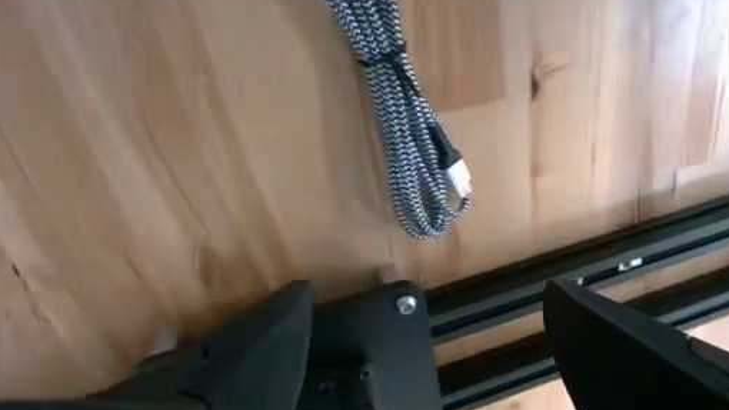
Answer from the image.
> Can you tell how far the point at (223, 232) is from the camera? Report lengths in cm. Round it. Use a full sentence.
The distance from the camera to the point at (223, 232) is 20 cm.
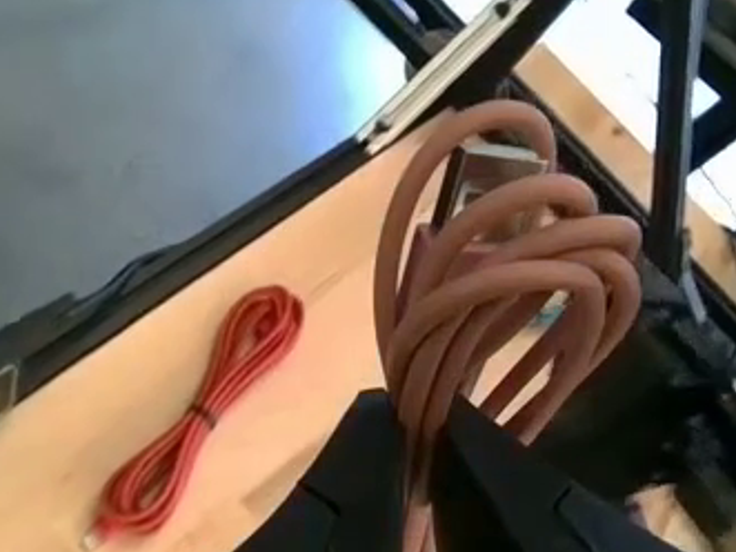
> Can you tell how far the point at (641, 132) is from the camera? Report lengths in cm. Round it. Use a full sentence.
The distance from the camera to the point at (641, 132) is 70 cm.
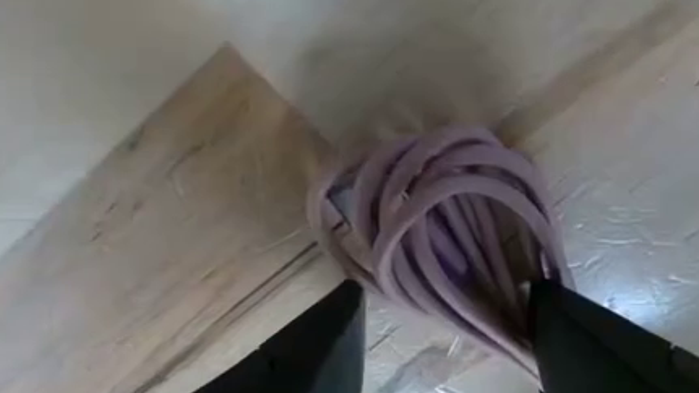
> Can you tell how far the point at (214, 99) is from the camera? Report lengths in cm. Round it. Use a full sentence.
The distance from the camera to the point at (214, 99) is 7 cm.
